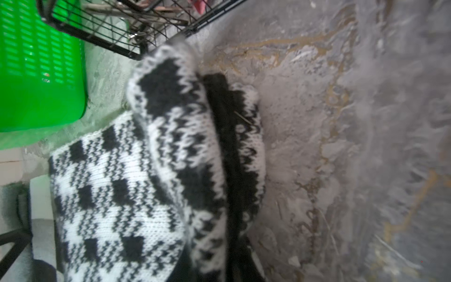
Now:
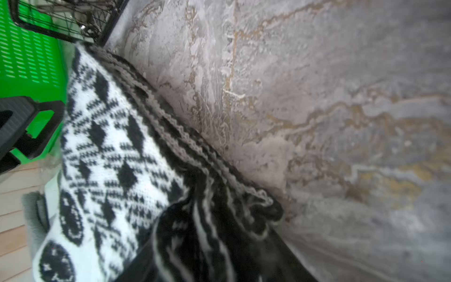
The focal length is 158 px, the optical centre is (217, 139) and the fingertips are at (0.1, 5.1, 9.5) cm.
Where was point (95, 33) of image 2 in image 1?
[144, 43]
